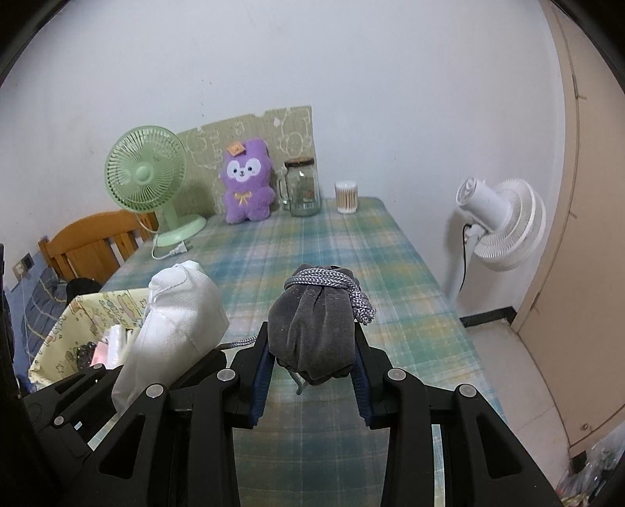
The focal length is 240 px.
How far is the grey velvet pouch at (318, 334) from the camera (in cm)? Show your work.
True span ≈ 3.8 cm
Endpoints: (267, 336), (354, 333)
Span in pixels = √((354 − 267)² + (336 − 333)²) = 87 px
Depth = focal length × true span ÷ span in pixels = 240 × 3.8 ÷ 87 = 10.5 cm
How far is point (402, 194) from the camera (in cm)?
67.1
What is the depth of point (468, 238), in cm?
57.8
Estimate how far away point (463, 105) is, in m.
0.49
